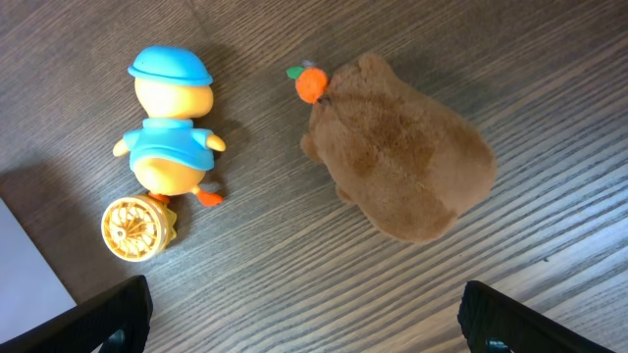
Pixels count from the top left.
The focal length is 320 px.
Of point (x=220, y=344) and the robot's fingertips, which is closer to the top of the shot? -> The robot's fingertips
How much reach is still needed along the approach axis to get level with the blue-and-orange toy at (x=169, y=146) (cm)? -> About 12.6 cm
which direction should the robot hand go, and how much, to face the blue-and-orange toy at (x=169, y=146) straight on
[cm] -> Left 9.4 cm, up 0.1 cm
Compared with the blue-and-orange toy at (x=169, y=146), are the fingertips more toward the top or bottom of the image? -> Bottom
